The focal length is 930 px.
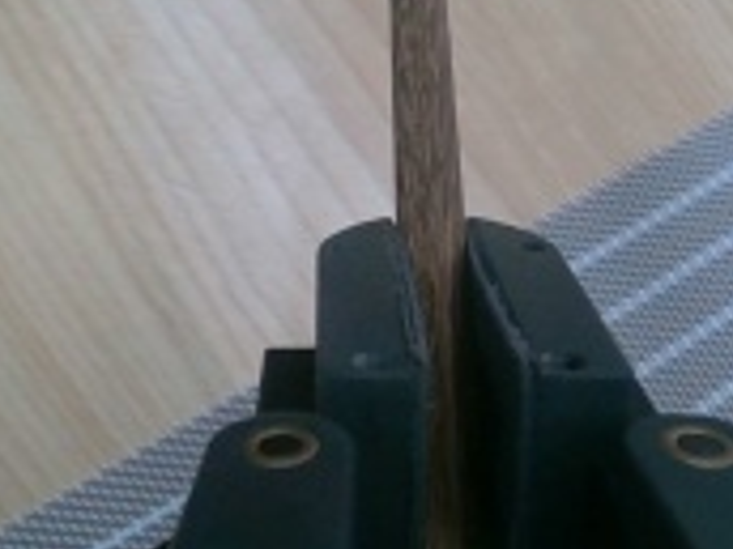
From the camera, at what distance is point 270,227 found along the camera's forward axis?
19.5cm

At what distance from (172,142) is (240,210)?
22 millimetres

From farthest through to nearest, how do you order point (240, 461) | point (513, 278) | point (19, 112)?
point (19, 112), point (513, 278), point (240, 461)

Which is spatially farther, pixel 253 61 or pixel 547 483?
pixel 253 61

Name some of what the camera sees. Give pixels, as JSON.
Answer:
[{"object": "chopstick", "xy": [419, 95]}]

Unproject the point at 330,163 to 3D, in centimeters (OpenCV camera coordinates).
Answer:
(-0.8, -2.4, 20.1)

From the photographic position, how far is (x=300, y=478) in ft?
0.22

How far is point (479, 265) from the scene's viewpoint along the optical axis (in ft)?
0.30

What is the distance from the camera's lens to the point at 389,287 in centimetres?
8.8

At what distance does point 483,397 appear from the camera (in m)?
0.09

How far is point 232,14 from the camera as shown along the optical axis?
0.694ft

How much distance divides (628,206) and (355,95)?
0.07 meters

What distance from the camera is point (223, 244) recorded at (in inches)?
7.59

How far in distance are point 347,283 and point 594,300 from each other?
4.66 inches

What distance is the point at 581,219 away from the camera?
20.3 cm

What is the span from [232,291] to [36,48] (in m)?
0.07

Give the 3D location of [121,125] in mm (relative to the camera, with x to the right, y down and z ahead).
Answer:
(-53, -33, 200)

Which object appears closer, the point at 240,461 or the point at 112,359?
the point at 240,461
